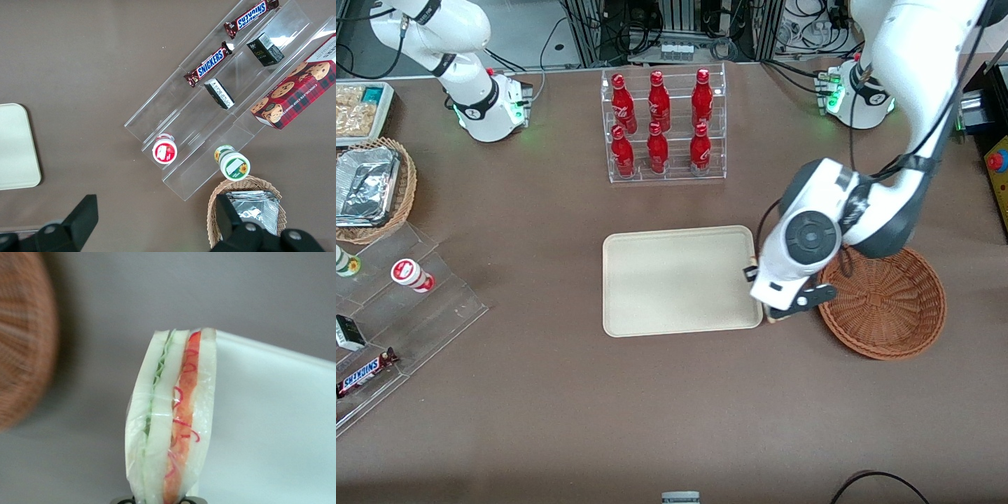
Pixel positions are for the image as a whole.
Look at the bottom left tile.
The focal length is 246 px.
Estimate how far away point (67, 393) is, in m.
0.32
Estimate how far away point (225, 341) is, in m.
0.28
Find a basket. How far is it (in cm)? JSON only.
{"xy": [10, 347], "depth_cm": 28.8}
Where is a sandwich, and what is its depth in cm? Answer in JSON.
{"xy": [171, 429], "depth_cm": 12.9}
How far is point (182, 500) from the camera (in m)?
0.12
